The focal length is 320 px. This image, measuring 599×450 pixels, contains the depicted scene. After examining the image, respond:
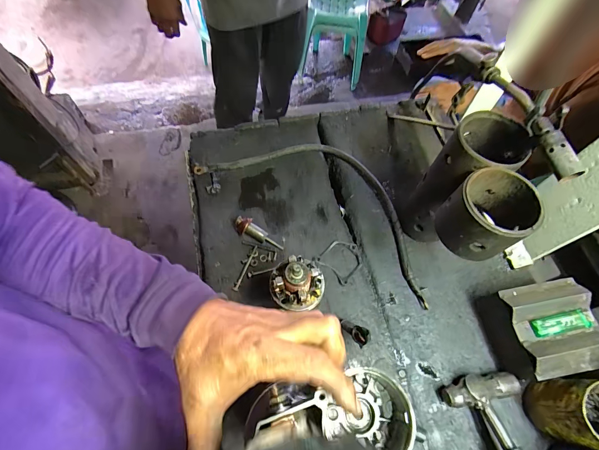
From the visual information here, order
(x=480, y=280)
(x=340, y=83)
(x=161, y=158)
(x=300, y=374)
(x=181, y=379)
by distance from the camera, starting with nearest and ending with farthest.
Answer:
(x=300, y=374)
(x=181, y=379)
(x=480, y=280)
(x=161, y=158)
(x=340, y=83)

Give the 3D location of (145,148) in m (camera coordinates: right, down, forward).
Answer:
(-0.856, -0.422, 1.767)

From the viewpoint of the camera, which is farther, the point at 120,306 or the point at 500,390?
the point at 500,390

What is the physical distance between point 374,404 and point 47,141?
4.773 feet

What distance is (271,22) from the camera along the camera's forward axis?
112.1 centimetres

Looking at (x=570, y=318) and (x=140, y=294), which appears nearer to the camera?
(x=140, y=294)

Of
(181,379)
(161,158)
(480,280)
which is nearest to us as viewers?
(181,379)

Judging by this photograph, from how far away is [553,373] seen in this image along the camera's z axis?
16.37 inches

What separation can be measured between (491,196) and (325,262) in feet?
0.89

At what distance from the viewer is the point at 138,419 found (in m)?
0.29

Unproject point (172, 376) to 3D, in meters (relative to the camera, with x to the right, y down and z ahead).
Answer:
(-0.174, 0.208, 0.437)

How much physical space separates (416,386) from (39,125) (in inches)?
57.57

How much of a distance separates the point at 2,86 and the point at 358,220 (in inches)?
48.47

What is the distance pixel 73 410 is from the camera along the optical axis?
0.22 m

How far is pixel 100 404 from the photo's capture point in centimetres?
24.7

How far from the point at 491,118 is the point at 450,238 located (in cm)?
17.4

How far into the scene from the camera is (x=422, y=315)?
520 millimetres

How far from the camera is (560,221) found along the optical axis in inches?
24.66

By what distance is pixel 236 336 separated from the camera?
242mm

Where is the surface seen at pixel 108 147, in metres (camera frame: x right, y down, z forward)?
(-1.004, -0.406, 1.674)

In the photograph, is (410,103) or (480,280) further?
(410,103)

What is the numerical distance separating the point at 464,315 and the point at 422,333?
0.08 metres

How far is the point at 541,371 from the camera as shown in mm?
412
